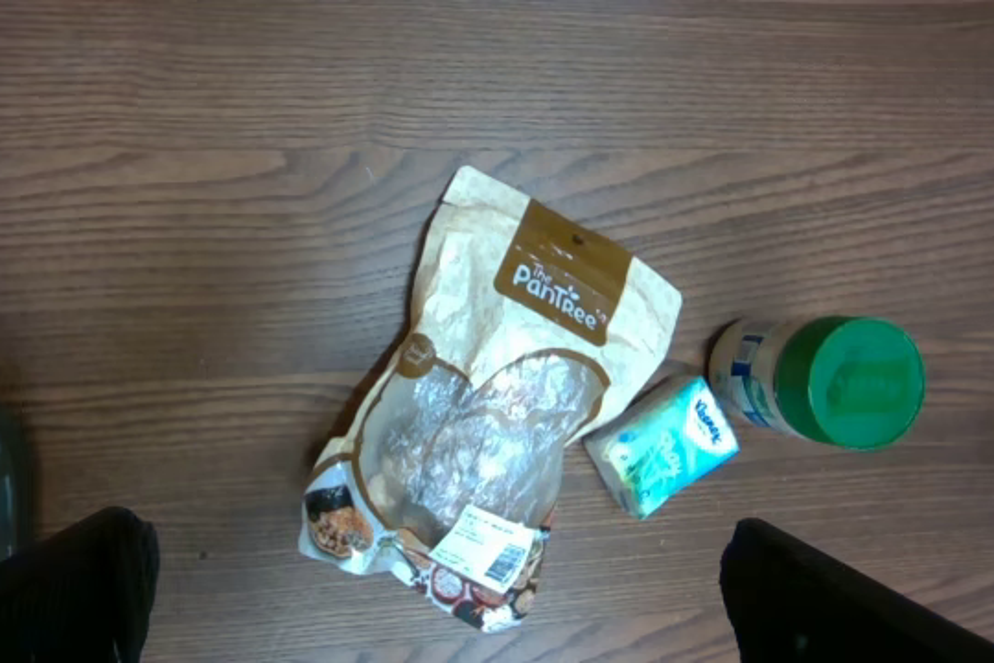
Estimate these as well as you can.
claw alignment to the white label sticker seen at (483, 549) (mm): right: 25, then down: 162
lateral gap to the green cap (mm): right: 200
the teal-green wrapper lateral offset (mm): right: 129
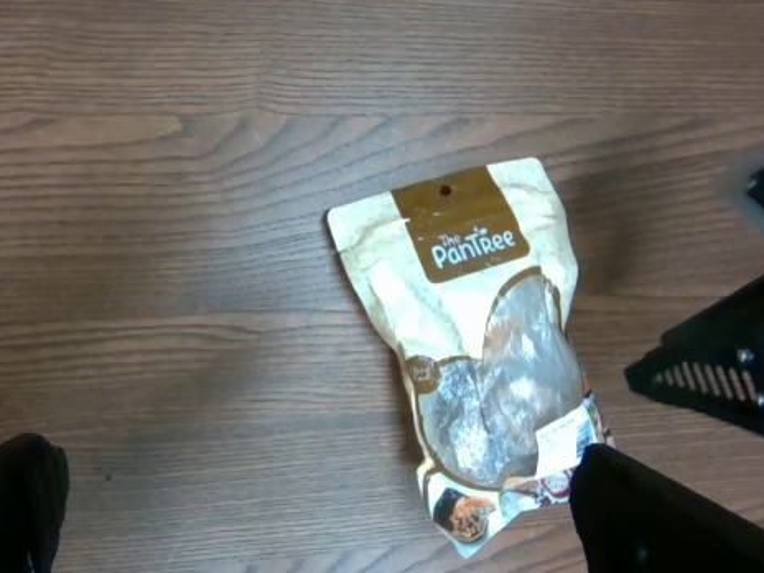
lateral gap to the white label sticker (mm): right: 141
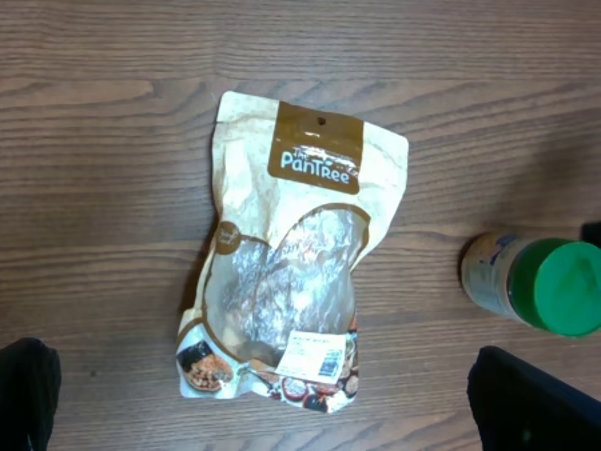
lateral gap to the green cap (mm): right: 200
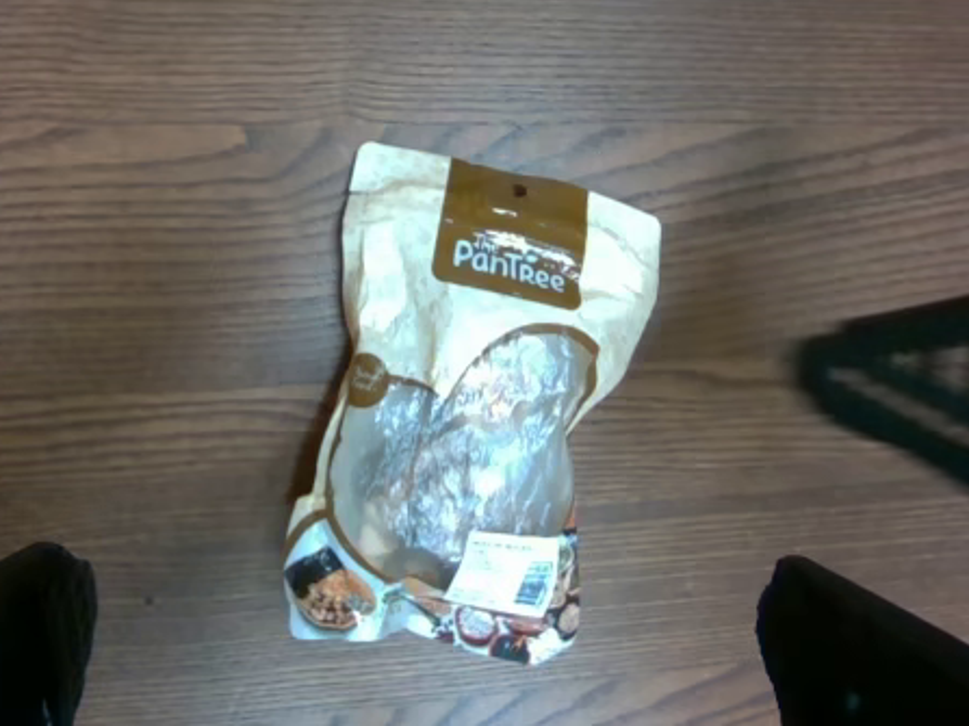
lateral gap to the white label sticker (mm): right: 38
